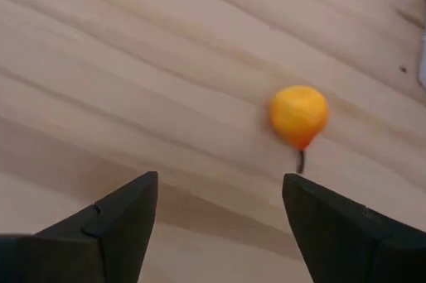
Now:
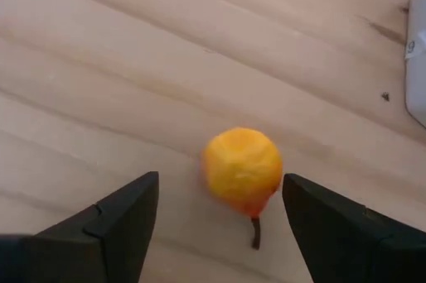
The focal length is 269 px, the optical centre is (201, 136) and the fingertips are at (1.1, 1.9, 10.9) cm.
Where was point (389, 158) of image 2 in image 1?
[401, 116]
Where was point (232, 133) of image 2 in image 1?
[294, 89]
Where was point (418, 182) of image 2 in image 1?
[421, 135]
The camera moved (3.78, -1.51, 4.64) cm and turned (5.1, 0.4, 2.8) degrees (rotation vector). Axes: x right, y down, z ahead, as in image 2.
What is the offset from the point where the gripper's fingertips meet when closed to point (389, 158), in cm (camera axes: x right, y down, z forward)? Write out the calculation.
In image 1: (401, 116)
Lens distortion: small
Without the rotation = (401, 116) rotated by (-5.1, -0.4, -2.8) degrees = (397, 130)
Parallax in y = 130 - 158 = -28 px
Pixels from centre = 130 - 136 = -6 px
Depth = (focal length · move down - pixels from centre · move ahead) / parallax = (269 · (-1.51) - (-6) · 4.64) / (-28) = (-406.19 - (-27.84)) / (-28) = -378.35 / (-28) = 13.5 cm
Right of the camera ≈ 9.6 cm
Down from the camera ≈ 1.1 cm
Offset = (right, down, depth) - fingertips = (9.6, 1.1, 13.5) - (1.1, 1.9, 10.9) = (8.5, -0.8, 2.6) cm
Between the fingers? no
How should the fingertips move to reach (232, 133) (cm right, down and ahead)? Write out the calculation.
In image 1: (294, 89)
Lens distortion: small
Without the rotation = (294, 89) rotated by (-5.1, -0.4, -2.8) degrees = (289, 109)
Parallax in x = 289 - 232 = 57 px
Pixels from centre = 289 - 201 = 88 px
Depth = (focal length · move right - pixels from centre · move ahead) / parallax = (269 · 3.78 - 88 · 4.64) / 57 = (1016.82 - 408.32) / 57 = 608.5 / 57 = 10.7 cm
Right of the camera = (x - centre x) · depth / focal length = (232 - 201) · 10.7 / 269 = 1.2 cm
Down from the camera = (y - centre y) · depth / focal length = (133 - 136) · 10.7 / 269 = -0.1 cm
Offset = (right, down, depth) - fingertips = (1.2, -0.1, 10.7) - (1.1, 1.9, 10.9) = (0.1, -2.0, -0.2) cm
Between the fingers? no
